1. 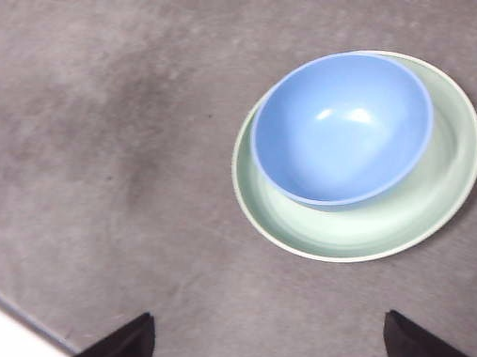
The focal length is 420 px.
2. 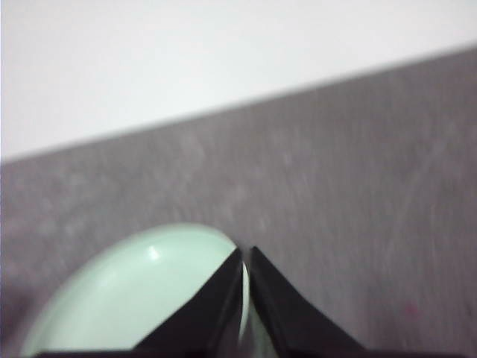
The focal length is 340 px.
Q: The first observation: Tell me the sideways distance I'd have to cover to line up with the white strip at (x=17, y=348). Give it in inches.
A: left 9.1
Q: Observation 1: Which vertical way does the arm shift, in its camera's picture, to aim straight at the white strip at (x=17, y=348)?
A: down
